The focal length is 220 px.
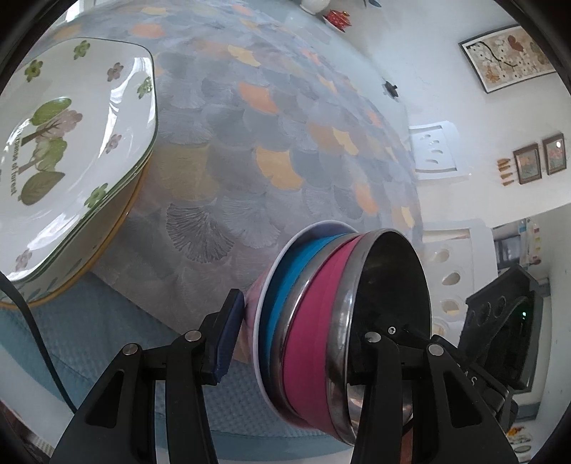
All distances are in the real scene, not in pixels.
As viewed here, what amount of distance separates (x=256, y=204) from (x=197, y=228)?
56mm

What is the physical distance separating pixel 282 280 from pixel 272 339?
2.9 centimetres

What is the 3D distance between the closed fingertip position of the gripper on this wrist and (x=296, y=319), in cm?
4.4

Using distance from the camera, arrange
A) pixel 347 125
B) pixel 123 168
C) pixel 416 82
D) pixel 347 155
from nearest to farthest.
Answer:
pixel 123 168 → pixel 347 155 → pixel 347 125 → pixel 416 82

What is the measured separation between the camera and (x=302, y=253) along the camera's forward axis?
113 millimetres

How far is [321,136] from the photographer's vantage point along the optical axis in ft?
0.86

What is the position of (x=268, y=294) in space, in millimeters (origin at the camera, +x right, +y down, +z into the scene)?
(-7, 26, 102)

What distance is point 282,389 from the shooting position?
3.28 inches

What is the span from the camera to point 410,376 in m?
0.06

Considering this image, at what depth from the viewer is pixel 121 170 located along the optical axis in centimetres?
8.5

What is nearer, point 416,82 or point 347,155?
point 347,155

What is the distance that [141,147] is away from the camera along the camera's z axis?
9.1 centimetres

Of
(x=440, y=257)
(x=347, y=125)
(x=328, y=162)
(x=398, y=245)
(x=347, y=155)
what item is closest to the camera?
(x=398, y=245)

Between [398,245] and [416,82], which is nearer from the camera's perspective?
[398,245]

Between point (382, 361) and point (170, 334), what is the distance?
0.13 m

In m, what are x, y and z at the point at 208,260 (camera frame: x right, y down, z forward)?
(-0.054, 0.016, 0.151)

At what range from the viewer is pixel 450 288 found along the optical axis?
1.177 feet

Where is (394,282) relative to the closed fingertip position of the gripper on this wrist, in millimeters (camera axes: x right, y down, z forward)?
(76, -5, 4)

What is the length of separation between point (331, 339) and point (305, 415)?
0.05 metres

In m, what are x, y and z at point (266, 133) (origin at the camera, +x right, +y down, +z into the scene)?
(-0.018, -0.108, 0.208)

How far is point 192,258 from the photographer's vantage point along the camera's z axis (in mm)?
145

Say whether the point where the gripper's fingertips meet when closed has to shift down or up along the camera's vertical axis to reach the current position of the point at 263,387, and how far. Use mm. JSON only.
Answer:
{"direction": "down", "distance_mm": 36}

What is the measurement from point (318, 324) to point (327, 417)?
0.04 metres

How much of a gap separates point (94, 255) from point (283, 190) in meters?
0.17

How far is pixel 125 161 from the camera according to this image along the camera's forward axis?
88 millimetres

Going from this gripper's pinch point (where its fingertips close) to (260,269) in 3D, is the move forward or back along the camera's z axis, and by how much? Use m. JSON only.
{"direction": "forward", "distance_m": 0.043}

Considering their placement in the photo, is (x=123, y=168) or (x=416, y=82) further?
(x=416, y=82)
